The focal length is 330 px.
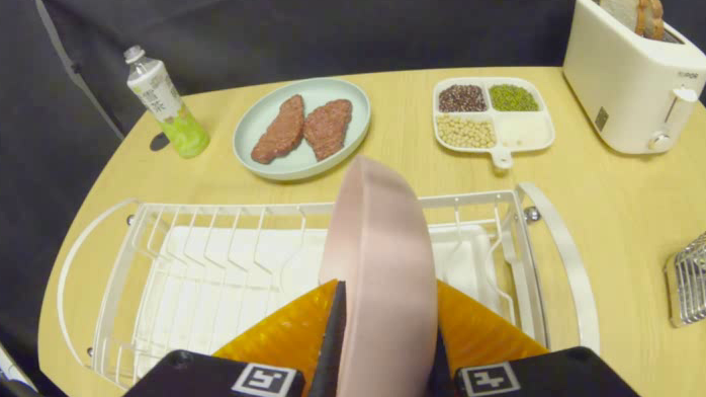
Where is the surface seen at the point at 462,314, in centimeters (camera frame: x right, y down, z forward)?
(3.9, 5.1, 11.0)

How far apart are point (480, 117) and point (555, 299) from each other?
0.301 metres

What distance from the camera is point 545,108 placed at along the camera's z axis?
1.302 feet

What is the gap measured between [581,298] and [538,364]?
4.26 inches

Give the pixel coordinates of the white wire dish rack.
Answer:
(202, 268)

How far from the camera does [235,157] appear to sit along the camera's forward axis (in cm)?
48.4

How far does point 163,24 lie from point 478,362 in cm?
81.7

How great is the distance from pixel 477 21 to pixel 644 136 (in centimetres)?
39.3

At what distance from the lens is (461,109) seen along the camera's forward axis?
1.453ft

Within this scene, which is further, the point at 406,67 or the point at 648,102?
the point at 406,67

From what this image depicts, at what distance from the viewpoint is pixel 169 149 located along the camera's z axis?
0.539 metres

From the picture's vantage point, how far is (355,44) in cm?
57.1

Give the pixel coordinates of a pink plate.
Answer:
(382, 289)

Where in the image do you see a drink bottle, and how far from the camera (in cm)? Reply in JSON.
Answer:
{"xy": [166, 101], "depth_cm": 40.8}

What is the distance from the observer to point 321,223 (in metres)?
0.368

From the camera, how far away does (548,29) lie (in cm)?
47.3

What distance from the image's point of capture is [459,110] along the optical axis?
0.443 m

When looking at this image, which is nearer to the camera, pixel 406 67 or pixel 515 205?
pixel 515 205

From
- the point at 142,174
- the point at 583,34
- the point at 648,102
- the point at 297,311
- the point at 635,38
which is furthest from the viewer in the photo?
the point at 142,174

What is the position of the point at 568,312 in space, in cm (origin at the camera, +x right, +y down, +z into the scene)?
(19.9, 13.6, 24.3)
